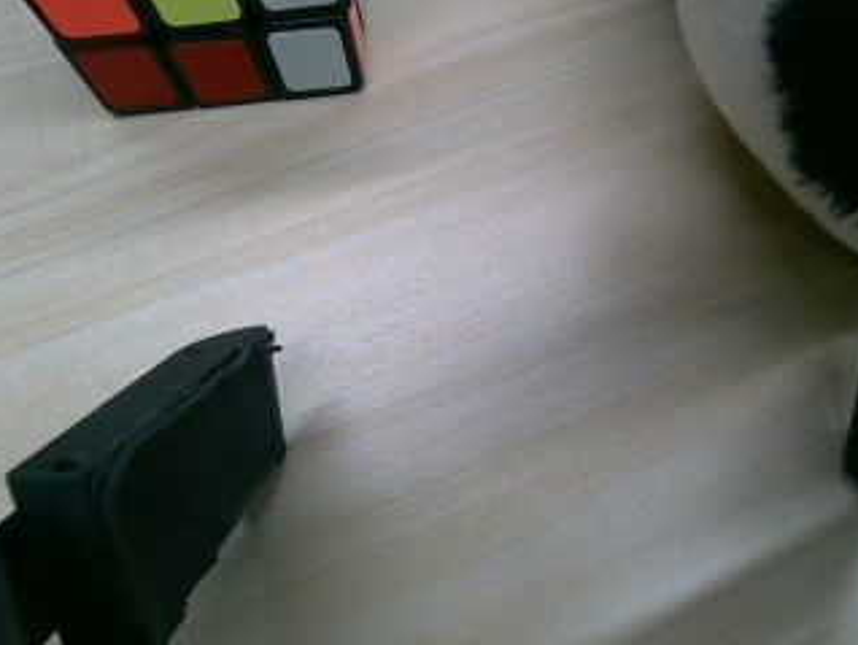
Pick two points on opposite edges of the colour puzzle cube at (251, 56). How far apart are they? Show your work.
Physical span ≈ 5.7 cm
Edges: (68, 56), (362, 56)
Span in pixels = 362 - 68 = 294 px
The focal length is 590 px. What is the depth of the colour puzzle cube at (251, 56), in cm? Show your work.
Distance = focal length × physical span / span in pixels = 590 × 5.7 / 294 = 11.4 cm
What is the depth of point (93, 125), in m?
0.128
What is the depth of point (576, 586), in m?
0.088
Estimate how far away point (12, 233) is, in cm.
11.6
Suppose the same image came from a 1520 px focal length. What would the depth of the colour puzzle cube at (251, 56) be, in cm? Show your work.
Distance = focal length × physical span / span in pixels = 1520 × 5.7 / 294 = 29.5 cm
